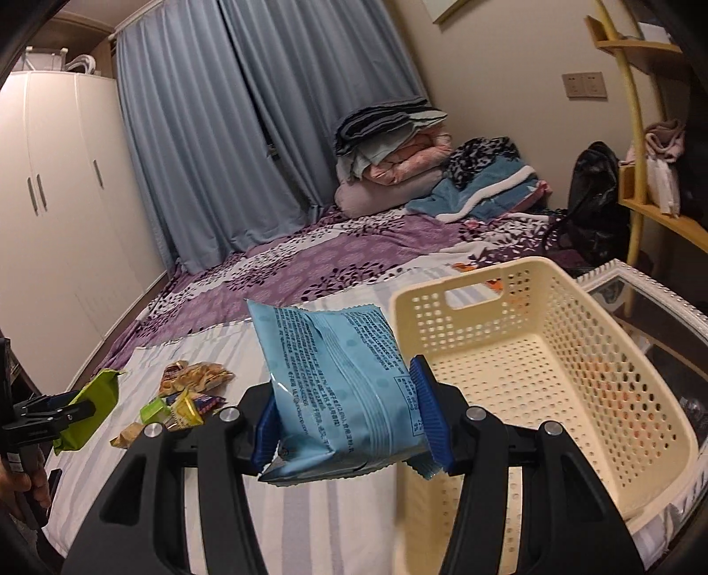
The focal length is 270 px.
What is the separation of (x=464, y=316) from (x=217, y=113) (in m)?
1.595

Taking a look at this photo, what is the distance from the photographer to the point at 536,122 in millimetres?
695

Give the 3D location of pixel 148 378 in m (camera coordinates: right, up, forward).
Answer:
(-0.535, -0.226, 0.538)

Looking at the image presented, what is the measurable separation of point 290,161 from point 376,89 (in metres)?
0.716

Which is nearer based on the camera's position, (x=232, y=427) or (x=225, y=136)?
(x=232, y=427)

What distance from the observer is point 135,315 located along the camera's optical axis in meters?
1.078

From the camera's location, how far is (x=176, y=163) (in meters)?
1.210

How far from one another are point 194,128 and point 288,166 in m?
0.640

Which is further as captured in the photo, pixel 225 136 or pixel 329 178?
pixel 329 178

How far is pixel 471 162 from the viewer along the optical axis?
96.6cm

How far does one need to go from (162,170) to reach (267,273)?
1030 mm

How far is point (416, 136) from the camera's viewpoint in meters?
1.101

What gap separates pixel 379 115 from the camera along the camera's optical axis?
1.026m

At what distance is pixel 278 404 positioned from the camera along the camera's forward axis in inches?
3.36

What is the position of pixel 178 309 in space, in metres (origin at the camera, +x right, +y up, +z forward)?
(-0.806, -0.083, 1.070)

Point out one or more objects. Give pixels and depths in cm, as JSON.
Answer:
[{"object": "puffy blue snack pouch", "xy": [341, 381], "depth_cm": 9.5}, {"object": "cream basket", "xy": [553, 310], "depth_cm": 24.5}]

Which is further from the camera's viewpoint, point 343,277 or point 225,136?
point 225,136

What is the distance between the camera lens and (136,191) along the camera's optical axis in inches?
46.98
